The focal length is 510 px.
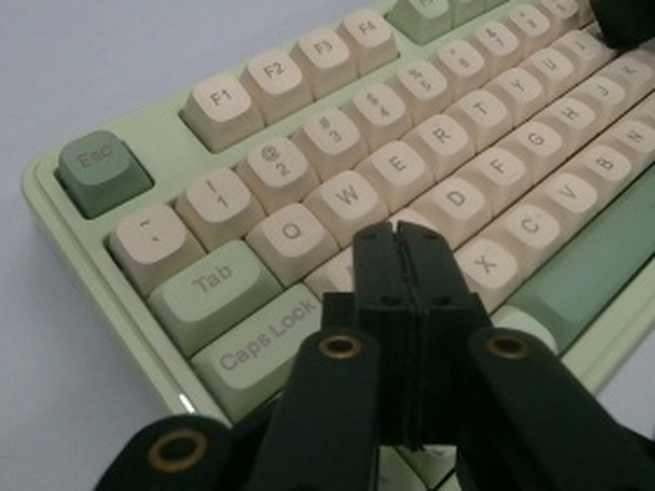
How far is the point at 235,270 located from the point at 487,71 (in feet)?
0.36

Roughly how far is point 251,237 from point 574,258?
0.282 ft

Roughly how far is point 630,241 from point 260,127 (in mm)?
110

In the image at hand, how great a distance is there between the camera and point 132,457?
2.21 inches

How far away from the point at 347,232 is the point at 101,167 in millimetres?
65

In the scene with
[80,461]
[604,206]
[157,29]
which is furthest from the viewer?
[157,29]

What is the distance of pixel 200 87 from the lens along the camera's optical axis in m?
0.15

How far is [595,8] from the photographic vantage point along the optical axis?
0.588 feet

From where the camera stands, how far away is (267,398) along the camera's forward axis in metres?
0.11

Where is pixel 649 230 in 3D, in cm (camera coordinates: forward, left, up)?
(14.1, -9.1, 0.4)

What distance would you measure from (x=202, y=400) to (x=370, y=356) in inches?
2.36

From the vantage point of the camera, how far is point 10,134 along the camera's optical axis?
0.19 metres

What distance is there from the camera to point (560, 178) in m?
0.15

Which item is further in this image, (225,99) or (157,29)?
(157,29)

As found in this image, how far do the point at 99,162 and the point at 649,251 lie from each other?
0.15m

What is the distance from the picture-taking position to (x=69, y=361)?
0.464ft

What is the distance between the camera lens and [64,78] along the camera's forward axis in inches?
7.97

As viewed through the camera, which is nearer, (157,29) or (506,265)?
(506,265)

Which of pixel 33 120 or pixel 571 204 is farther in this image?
pixel 33 120

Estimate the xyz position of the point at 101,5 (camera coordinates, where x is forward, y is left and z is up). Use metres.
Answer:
(0.229, 0.102, 0.108)

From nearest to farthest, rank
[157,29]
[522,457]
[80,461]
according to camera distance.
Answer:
[522,457], [80,461], [157,29]

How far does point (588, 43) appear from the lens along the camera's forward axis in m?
0.18

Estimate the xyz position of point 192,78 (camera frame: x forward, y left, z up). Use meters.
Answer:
(0.206, 0.054, 0.068)
